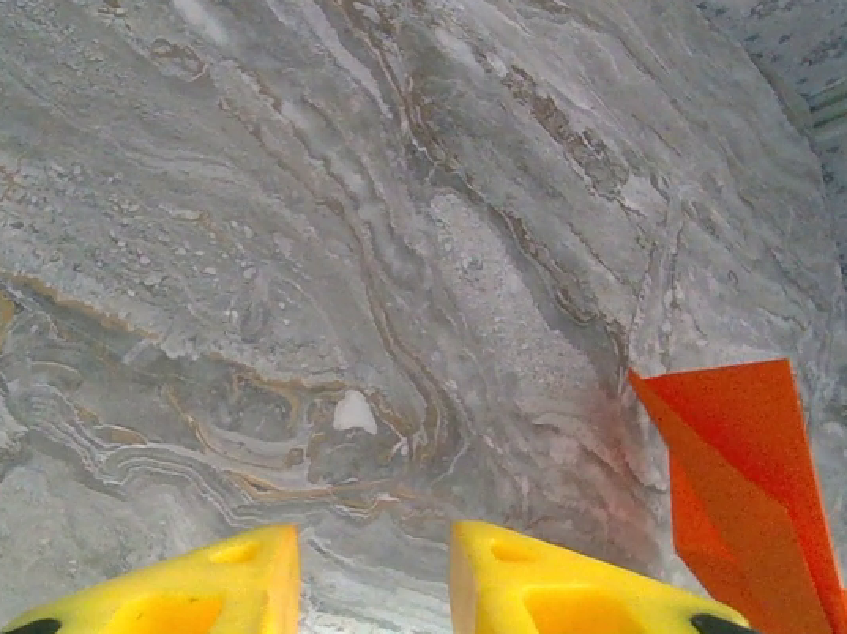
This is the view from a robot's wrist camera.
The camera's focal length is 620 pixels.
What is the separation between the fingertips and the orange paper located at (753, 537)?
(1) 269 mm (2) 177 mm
(1)
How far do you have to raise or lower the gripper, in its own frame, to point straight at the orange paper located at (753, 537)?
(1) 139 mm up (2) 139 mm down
(2)
